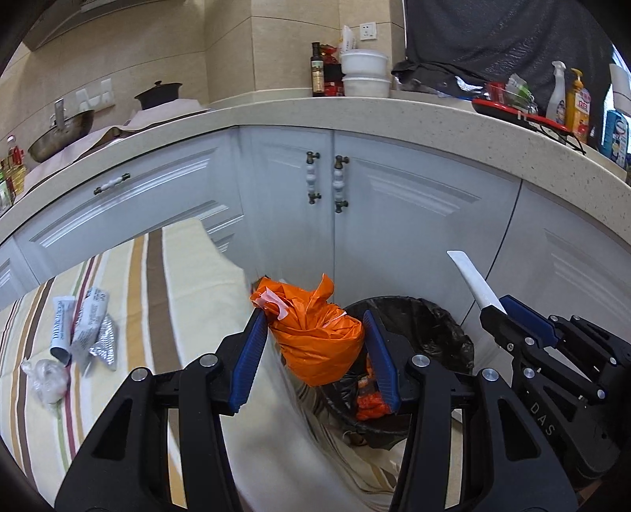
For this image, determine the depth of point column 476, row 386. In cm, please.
About 6.1 cm from the camera.

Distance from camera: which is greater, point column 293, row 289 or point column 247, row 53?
My answer is point column 247, row 53.

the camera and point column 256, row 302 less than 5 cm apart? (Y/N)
N

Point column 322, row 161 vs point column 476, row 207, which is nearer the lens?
Point column 476, row 207 is nearer.

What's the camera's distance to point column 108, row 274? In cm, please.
It's about 27.2 cm away.

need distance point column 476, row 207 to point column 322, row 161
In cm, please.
That's roughly 30.7 cm.

